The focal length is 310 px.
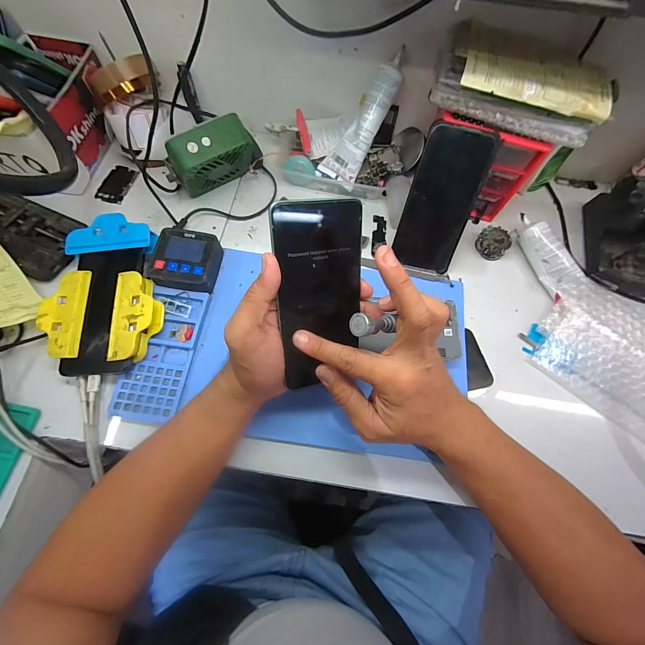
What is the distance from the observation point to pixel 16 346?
355 mm

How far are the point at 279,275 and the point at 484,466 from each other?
231 millimetres

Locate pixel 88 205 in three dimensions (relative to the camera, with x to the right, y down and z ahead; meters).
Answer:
(-0.323, -0.162, 0.428)

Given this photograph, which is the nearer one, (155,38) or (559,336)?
(559,336)

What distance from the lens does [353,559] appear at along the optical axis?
439 millimetres

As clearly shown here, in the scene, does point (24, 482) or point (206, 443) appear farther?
point (24, 482)

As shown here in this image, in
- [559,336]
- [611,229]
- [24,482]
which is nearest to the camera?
[24,482]

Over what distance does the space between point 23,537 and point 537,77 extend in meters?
0.702

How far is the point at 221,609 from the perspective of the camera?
1.254 ft

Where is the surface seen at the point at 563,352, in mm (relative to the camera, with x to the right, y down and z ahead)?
(282, 35, 363)

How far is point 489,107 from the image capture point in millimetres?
334

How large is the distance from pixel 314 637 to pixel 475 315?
394 millimetres

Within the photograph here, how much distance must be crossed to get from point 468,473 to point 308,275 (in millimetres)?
229

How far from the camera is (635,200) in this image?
1.201 ft

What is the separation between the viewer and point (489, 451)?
0.856 ft

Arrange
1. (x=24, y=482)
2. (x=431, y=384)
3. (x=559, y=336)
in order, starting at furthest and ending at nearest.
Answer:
(x=559, y=336)
(x=24, y=482)
(x=431, y=384)

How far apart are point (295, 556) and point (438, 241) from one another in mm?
464

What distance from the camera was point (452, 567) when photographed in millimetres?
433

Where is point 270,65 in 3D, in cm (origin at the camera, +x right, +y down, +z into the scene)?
(-6.9, -34.0, 41.0)

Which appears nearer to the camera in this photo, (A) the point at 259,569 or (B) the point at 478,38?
(B) the point at 478,38

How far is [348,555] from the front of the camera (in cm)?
44.3

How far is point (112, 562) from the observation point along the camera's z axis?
9.71 inches

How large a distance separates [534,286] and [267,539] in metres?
0.514
